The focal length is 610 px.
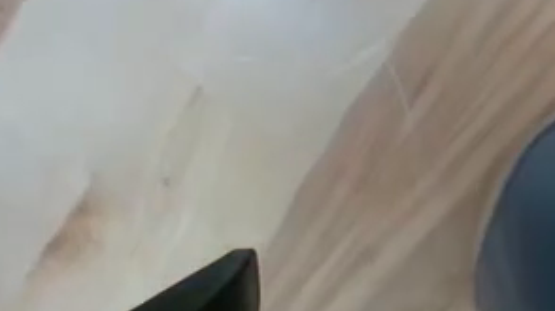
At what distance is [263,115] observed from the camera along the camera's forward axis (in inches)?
6.93

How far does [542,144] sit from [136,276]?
0.407ft

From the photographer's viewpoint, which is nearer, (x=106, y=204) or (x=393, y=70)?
(x=393, y=70)

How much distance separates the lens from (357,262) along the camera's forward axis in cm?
17.9

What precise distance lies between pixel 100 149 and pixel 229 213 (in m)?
0.042

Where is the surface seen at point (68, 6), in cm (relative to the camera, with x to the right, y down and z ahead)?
(-5.7, -4.2, 18.1)

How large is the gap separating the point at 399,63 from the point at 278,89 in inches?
1.36

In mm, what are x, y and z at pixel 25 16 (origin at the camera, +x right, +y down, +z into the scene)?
(-70, -39, 184)

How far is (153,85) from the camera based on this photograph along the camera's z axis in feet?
0.591

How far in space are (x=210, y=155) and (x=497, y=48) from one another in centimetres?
8.6

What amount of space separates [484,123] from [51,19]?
125 millimetres

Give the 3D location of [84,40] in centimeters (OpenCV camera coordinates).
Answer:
(-5.4, -3.2, 18.2)

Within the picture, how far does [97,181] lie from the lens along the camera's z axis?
7.42 inches

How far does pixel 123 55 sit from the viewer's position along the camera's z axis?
18.0 centimetres

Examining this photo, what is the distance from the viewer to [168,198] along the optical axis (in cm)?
18.5

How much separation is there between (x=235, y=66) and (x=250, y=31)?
0.011 metres

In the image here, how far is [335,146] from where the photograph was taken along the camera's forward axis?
0.174m

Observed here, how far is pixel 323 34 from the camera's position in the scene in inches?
6.65

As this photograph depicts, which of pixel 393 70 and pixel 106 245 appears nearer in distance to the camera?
pixel 393 70

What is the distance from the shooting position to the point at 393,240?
17.5 cm
